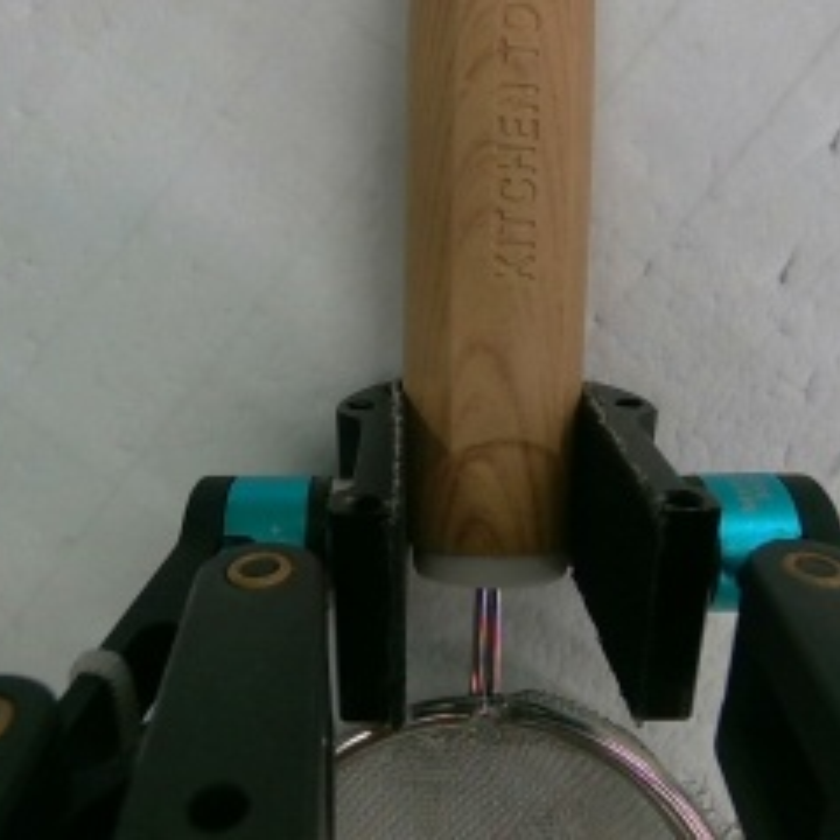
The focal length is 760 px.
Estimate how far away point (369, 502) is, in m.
0.069
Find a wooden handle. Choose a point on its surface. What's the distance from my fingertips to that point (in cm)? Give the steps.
Where the fingertips would meet: at (469, 463), depth ≈ 11.2 cm
Wooden handle: at (498, 50), depth ≈ 7.7 cm
Forward = object depth - fingertip depth = 7.7 - 11.2 = -3.5 cm
Right of the fingertips ≈ 0.0 cm
Down from the fingertips ≈ -4.4 cm
Straight-line distance = √(forward² + right² + down²) = √((-3.5)² + 0.0² + (-4.4)²) = 5.6 cm
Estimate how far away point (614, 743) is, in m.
0.111
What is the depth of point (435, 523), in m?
0.084
